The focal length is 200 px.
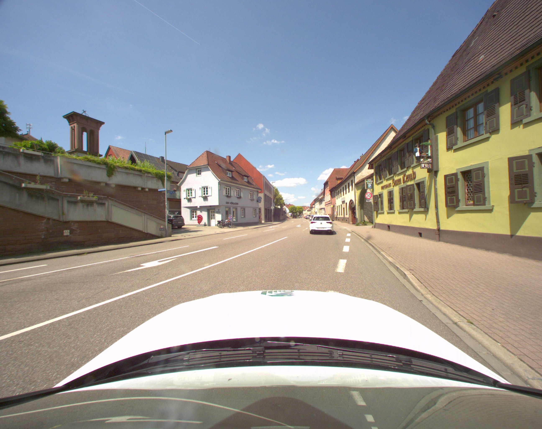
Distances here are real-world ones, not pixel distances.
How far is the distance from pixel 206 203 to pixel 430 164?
75.0ft

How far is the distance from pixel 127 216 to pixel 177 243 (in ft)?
13.2

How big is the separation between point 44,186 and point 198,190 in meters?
15.1

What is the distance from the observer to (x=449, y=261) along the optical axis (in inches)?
234

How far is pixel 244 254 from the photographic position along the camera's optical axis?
782 centimetres

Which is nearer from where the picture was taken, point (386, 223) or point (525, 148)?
point (525, 148)

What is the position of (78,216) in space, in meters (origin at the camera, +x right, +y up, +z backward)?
(-10.66, -0.19, -11.01)

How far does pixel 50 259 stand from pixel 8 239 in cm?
231

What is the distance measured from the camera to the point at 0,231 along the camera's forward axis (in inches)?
344

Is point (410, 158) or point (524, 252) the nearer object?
point (524, 252)

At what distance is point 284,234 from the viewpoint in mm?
15787

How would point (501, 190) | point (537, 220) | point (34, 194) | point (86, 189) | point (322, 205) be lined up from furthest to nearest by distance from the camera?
point (322, 205) → point (86, 189) → point (34, 194) → point (501, 190) → point (537, 220)

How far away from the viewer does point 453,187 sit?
843cm

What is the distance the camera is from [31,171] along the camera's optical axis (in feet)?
37.1

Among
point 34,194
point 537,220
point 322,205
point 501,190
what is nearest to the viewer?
point 537,220

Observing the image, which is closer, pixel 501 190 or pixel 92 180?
pixel 501 190

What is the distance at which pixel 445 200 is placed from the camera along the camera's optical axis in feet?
28.4

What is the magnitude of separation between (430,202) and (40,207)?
1883cm

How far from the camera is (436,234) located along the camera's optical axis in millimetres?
9317

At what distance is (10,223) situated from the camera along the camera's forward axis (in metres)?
8.99

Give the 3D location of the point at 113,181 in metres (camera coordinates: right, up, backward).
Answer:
(-11.74, 2.27, -14.77)

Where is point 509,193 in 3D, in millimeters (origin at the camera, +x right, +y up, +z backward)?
(7070, 578, -6121)

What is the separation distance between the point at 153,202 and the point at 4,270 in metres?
11.7
